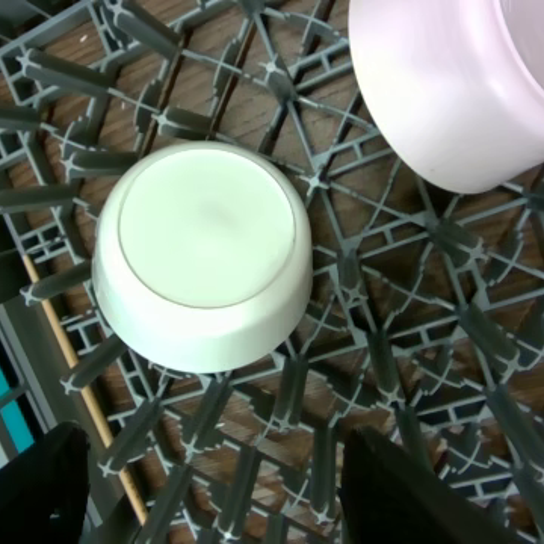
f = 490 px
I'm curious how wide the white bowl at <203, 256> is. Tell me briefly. I'd say 99 millimetres.
